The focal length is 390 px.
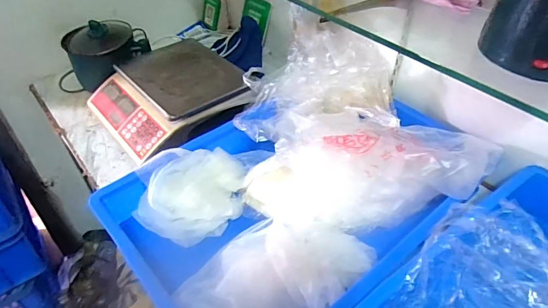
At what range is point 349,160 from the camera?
645 millimetres

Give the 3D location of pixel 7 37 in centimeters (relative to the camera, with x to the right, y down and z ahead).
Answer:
(-67.7, -29.7, 99.5)

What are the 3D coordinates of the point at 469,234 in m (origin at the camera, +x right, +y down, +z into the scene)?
(0.285, 0.116, 0.568)

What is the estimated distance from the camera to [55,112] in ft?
3.17

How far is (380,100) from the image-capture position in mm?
771

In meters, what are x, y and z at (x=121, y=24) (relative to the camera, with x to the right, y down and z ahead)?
(-0.390, -0.331, 0.999)

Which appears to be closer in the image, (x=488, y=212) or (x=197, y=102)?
(x=488, y=212)

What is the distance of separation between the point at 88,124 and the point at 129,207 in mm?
364

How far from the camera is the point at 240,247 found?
1.995ft

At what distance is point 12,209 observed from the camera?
2.931 feet

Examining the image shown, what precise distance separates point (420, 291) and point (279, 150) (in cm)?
30.2

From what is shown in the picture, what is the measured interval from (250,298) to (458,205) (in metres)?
0.33

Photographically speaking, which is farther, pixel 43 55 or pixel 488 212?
pixel 43 55

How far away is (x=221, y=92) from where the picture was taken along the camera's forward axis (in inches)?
33.29

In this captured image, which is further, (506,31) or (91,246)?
(91,246)

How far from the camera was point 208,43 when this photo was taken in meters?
1.21

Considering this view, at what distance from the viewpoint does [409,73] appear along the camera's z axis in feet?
2.61

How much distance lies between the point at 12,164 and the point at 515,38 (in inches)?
47.65

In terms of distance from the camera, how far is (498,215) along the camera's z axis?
0.59 metres

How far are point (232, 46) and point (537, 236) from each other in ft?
2.64

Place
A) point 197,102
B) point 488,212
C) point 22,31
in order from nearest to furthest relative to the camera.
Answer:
point 488,212
point 197,102
point 22,31

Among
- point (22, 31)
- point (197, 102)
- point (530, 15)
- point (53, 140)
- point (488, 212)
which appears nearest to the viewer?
point (530, 15)

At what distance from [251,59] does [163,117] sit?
0.35 metres
